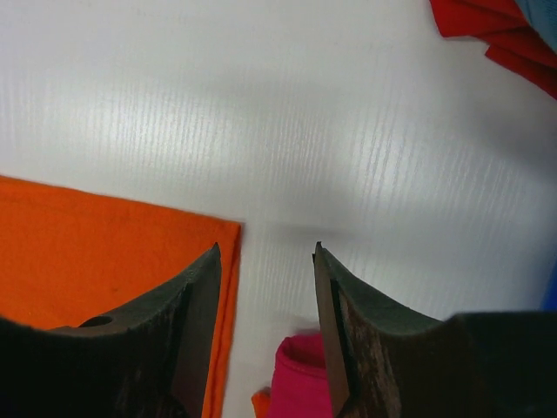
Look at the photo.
the spot at <348, 266> range from camera = 0.201 m
the spot at <364, 43> to the spot at <261, 117> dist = 0.066 m
depth at the spot at <185, 222> = 0.204 m
lens-to-spot at <364, 43> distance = 0.178 m
